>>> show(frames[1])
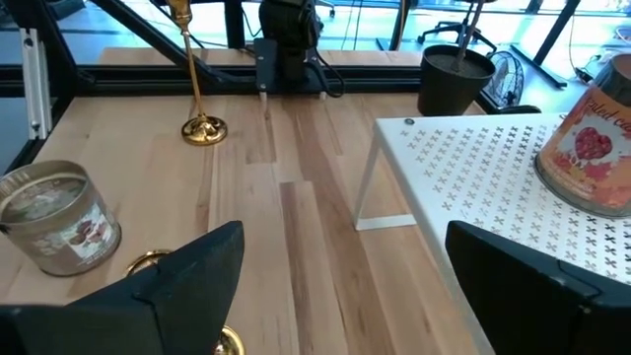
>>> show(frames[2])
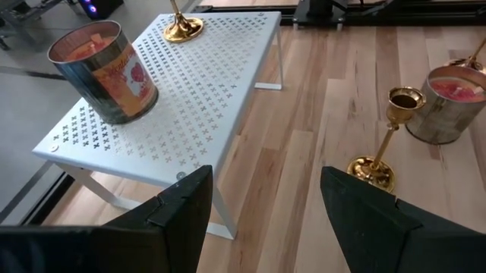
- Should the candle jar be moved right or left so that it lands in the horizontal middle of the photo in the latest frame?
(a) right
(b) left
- (a) right
